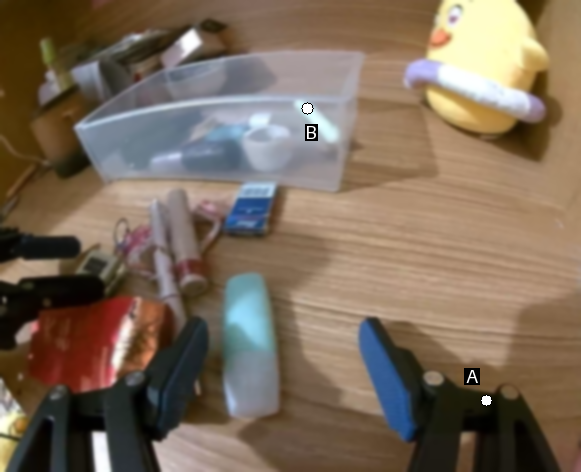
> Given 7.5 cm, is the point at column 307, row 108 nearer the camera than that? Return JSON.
{"answer": false}
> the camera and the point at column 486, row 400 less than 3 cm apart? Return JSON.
{"answer": false}
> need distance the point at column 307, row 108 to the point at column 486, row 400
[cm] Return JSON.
{"answer_cm": 16.3}
